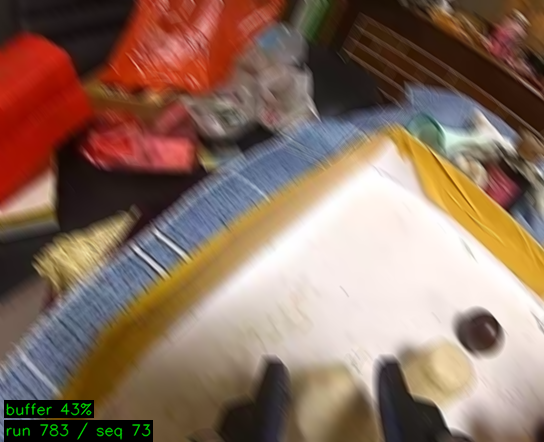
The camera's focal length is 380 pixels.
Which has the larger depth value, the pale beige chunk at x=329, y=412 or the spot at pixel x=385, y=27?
The spot at pixel x=385, y=27.
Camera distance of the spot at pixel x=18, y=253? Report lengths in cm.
50.5 cm.
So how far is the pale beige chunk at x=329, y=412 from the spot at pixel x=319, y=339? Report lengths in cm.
4.1 cm.
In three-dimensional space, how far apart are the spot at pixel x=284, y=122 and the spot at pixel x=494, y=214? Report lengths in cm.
70.2 cm.
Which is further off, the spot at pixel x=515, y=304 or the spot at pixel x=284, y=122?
The spot at pixel x=284, y=122.
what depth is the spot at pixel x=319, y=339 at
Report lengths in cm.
17.2 cm.
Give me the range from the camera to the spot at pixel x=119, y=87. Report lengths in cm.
64.9 cm.
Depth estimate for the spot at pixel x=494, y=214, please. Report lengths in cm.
26.4 cm.
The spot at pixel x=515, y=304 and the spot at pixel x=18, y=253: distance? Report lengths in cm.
64.5 cm.
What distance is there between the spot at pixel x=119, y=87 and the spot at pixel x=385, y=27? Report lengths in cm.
90.6 cm.
